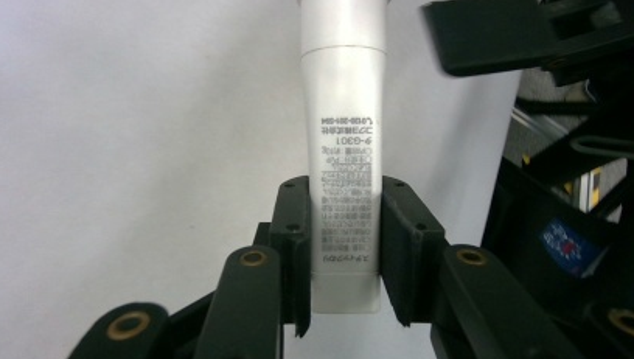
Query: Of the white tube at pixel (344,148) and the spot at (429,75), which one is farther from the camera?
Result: The spot at (429,75)
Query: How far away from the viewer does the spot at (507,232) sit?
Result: 316mm
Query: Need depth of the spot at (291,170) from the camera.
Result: 174mm
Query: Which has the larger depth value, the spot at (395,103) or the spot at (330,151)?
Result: The spot at (395,103)
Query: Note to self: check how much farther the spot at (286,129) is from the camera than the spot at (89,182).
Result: 38mm
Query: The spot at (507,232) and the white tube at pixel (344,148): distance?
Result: 297mm
